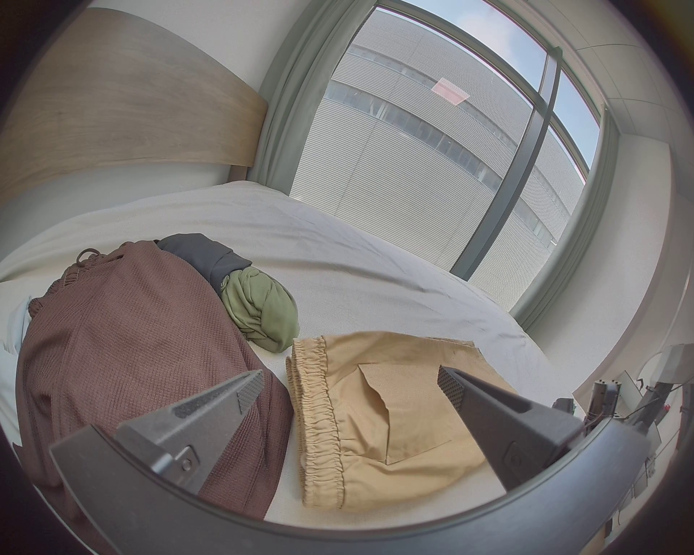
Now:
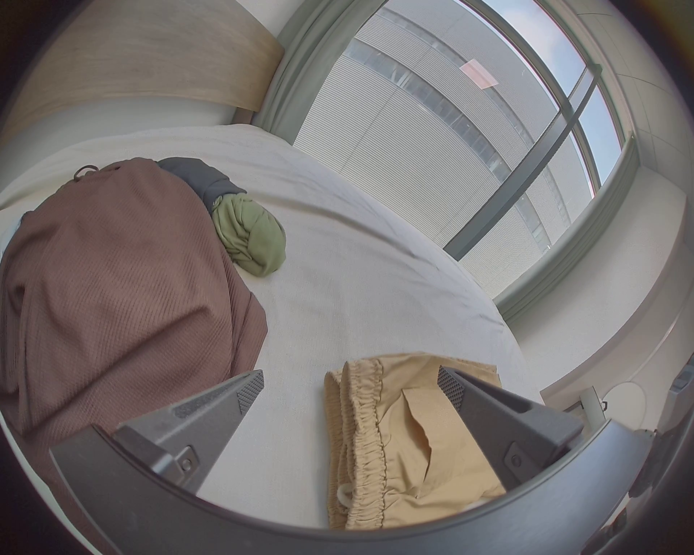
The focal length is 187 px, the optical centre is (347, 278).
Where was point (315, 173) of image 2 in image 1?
[314, 222]
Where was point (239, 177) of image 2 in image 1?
[242, 243]
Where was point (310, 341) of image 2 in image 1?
hidden
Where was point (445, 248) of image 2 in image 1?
[452, 270]
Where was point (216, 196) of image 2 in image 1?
[223, 276]
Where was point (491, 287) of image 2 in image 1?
[506, 299]
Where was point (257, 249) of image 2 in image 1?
[271, 326]
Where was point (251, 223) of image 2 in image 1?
[261, 301]
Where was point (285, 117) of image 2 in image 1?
[278, 168]
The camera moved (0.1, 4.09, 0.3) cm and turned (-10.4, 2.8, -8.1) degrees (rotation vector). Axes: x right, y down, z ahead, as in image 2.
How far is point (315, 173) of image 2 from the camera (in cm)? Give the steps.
Same point in image 1: (314, 222)
Lens distortion: too large to triangulate
Estimated depth: about 69.5 cm
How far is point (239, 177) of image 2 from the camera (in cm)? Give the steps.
Same point in image 1: (242, 243)
Lens distortion: too large to triangulate
Estimated depth: about 33.7 cm
